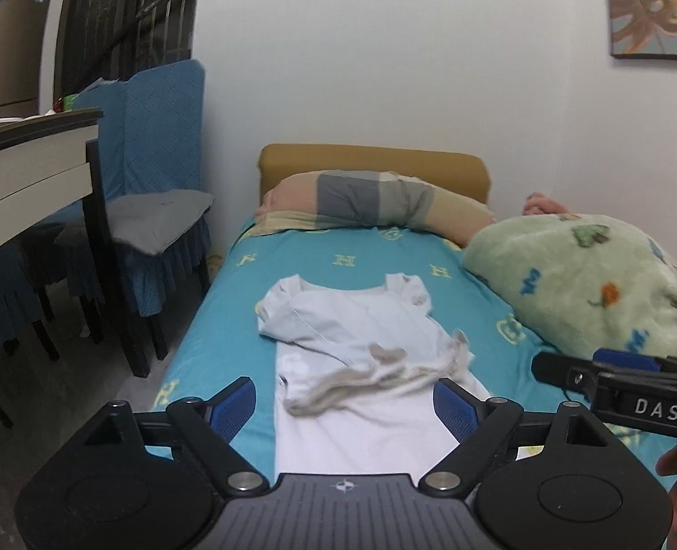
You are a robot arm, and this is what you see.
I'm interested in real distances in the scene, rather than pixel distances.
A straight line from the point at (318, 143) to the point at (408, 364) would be 96.9 centimetres long.
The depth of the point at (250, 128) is 116.6 centimetres.
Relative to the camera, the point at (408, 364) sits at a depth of 36.7 centimetres.
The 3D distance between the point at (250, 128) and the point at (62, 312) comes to 109.2 centimetres.
